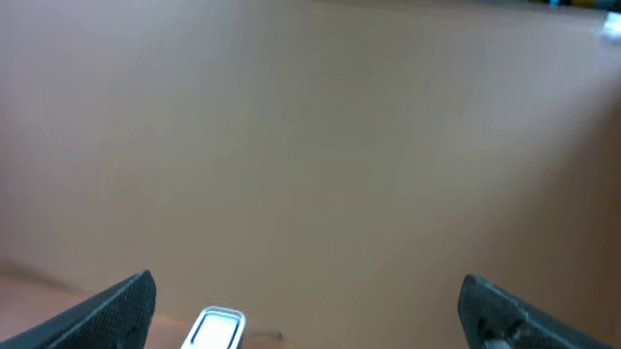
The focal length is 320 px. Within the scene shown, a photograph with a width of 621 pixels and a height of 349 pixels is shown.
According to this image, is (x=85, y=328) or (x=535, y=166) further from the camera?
(x=535, y=166)

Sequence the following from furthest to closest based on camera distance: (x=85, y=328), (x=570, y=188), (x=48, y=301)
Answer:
(x=48, y=301)
(x=570, y=188)
(x=85, y=328)

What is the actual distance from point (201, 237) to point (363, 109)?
1.503 ft

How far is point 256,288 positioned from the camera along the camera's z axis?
2.305 feet

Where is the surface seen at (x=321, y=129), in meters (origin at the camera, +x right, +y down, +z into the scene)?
(0.030, -0.092, 0.657)

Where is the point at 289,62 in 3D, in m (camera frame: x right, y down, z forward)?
(-0.037, -0.232, 0.656)

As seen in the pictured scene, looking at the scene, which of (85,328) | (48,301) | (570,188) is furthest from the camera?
(48,301)

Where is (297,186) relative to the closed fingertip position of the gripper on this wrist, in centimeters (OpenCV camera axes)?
(-2.1, -0.7, 58.0)

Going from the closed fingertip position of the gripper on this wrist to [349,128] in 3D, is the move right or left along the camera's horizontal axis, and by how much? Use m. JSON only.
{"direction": "right", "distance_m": 0.087}

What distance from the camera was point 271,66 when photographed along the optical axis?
0.664m

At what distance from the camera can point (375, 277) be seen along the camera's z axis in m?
0.660

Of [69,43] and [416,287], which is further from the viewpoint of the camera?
[69,43]

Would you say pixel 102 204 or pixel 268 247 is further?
pixel 102 204

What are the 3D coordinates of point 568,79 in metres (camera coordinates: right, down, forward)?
(0.474, -0.171, 0.566)

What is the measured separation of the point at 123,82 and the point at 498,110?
2.631 ft

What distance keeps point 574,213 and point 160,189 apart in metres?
0.854

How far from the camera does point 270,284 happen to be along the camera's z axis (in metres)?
0.697

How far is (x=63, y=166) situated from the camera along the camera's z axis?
75.8 centimetres

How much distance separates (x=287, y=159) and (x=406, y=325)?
428mm

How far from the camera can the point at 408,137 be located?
0.626 meters

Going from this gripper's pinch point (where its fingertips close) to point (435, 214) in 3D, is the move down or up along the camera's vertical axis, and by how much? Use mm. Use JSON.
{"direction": "down", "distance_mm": 48}

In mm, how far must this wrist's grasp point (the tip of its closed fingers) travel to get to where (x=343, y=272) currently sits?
607

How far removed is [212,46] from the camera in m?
0.682

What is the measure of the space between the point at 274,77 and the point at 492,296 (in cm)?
64.3

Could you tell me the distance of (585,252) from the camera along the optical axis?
588 mm

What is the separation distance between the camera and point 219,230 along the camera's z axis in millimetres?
709

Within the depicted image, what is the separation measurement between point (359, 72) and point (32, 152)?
80.9cm
